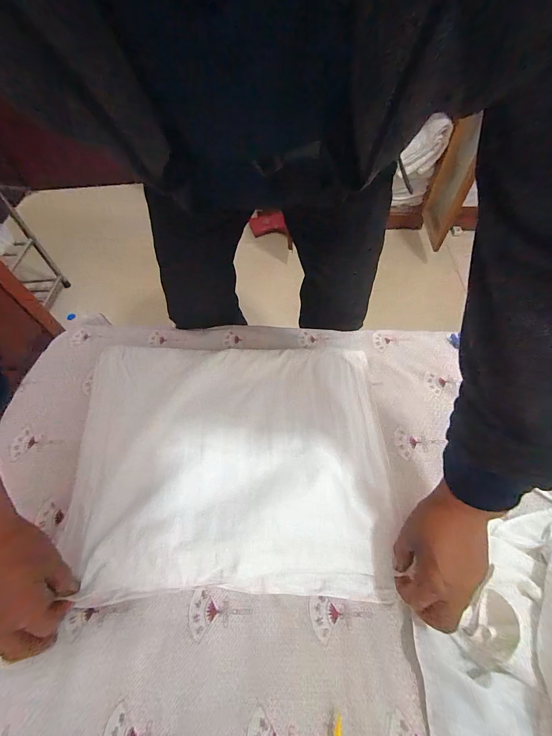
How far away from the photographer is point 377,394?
54.7 cm

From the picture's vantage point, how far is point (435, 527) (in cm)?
33.2

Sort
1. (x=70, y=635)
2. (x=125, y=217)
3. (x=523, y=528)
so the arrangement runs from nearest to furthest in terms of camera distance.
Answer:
1. (x=70, y=635)
2. (x=523, y=528)
3. (x=125, y=217)

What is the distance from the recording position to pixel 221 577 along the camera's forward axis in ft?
1.240

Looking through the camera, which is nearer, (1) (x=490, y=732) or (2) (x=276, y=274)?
(1) (x=490, y=732)

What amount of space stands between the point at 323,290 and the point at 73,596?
0.602m

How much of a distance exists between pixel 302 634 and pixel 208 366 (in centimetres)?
39.7

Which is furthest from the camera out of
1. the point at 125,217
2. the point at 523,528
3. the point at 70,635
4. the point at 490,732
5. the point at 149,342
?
the point at 125,217

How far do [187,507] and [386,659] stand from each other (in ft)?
0.983

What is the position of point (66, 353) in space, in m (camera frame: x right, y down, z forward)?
(-0.400, -0.028, 0.596)

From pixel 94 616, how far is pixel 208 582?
14.6 cm

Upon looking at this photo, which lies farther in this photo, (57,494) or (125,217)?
(125,217)

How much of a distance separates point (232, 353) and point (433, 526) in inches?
15.46

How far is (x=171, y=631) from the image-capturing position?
378 millimetres

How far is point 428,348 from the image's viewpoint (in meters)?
0.608

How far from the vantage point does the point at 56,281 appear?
121.1 centimetres

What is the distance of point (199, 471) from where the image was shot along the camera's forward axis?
0.458 m

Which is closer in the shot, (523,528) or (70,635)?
(70,635)

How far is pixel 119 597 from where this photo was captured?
389mm

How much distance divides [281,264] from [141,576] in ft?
4.112

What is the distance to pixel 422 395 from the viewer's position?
0.550m

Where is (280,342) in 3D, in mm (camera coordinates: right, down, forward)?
(10, -51, 615)

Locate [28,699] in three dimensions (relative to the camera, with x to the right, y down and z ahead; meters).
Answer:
(-0.276, 0.370, 0.347)
